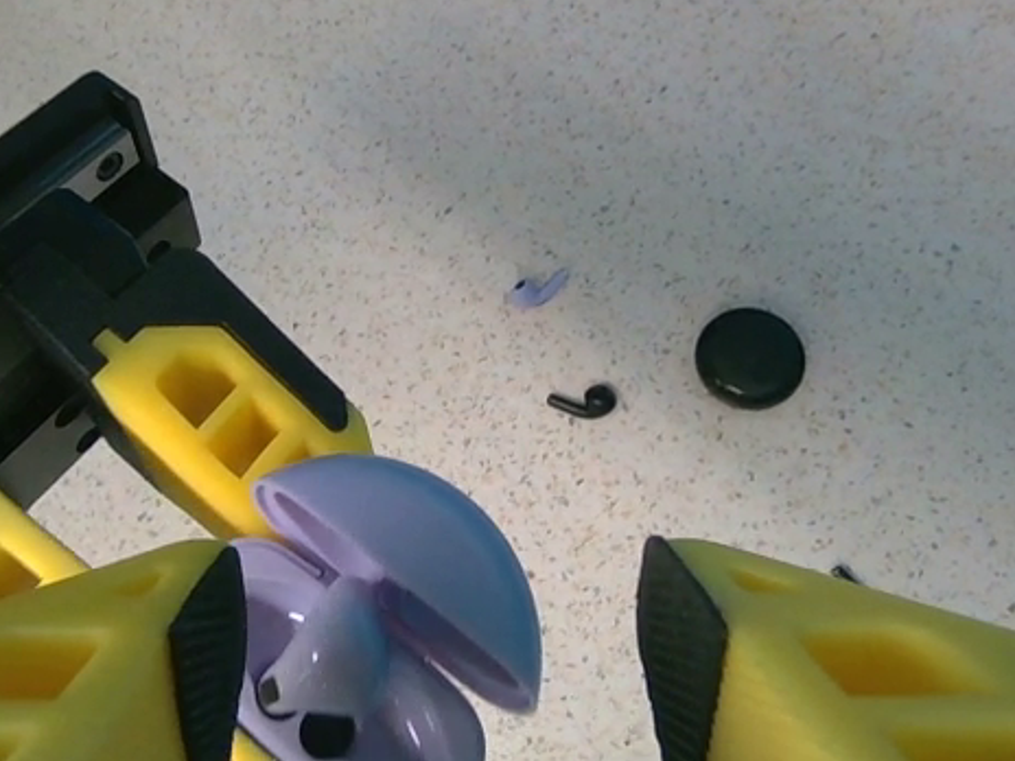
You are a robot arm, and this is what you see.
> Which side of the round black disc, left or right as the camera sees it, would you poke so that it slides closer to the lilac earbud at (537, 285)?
right
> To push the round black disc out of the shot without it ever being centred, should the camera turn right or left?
left
